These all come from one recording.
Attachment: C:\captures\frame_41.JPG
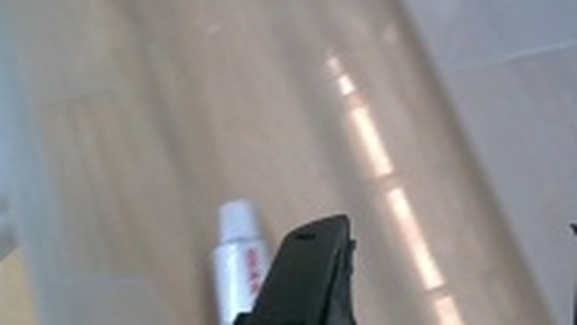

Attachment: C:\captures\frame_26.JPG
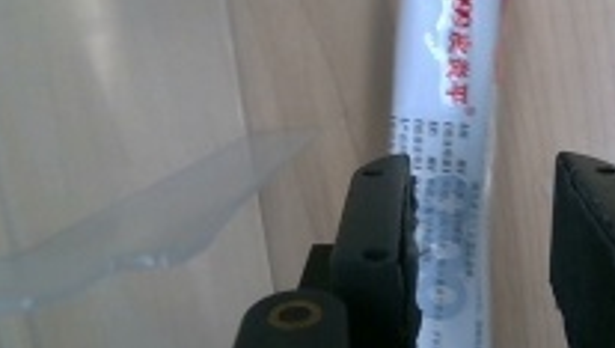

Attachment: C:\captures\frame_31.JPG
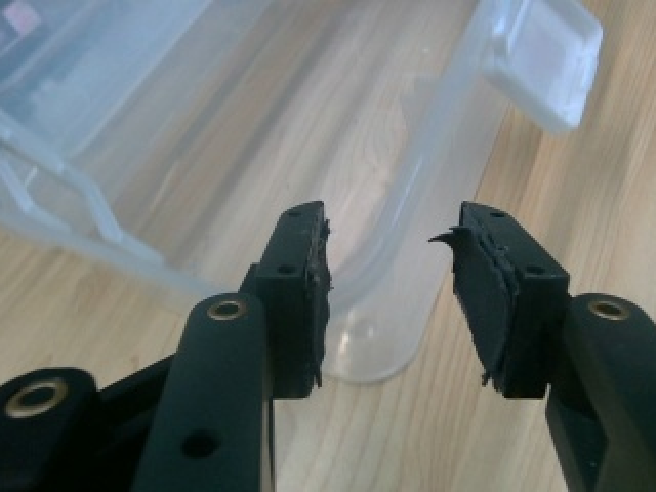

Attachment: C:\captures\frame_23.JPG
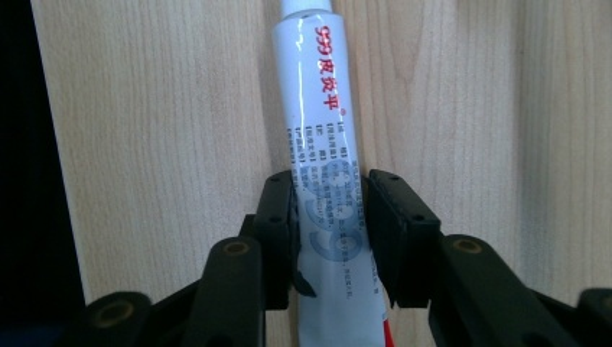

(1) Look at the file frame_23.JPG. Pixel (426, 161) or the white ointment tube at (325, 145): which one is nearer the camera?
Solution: Should be the white ointment tube at (325, 145).
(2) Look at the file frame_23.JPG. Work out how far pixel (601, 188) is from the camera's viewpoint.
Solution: I'd estimate 10.9 centimeters.
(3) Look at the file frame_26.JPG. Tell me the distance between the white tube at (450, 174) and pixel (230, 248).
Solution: 6.3 centimeters or so.
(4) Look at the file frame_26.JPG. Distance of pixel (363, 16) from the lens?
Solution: It's about 14.3 centimeters away.
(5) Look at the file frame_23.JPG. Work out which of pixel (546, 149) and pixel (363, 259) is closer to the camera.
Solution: Pixel (363, 259) sits closer.
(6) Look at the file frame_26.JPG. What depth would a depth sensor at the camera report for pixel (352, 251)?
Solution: 7.8 centimeters or so.
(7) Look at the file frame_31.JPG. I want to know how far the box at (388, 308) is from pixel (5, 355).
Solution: Straight line: 24.2 centimeters.
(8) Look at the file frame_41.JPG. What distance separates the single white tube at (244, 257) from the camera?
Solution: That's 25.3 centimeters.
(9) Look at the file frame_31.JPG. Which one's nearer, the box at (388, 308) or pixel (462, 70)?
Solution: The box at (388, 308) is nearer.
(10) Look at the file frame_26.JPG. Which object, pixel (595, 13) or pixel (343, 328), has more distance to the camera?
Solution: Pixel (595, 13), I'd say.
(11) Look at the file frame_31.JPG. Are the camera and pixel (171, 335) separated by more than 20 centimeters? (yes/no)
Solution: Yes.
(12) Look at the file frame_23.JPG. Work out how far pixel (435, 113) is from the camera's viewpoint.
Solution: The depth is 10.6 centimeters.
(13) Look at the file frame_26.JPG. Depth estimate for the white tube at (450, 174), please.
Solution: Around 11.7 centimeters.
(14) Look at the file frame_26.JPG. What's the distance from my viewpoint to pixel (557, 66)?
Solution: It's 13.8 centimeters away.
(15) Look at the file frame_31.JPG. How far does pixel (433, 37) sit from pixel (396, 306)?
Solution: Roughly 21.4 centimeters in a straight line.
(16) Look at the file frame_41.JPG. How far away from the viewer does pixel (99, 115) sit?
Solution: 30.5 centimeters.
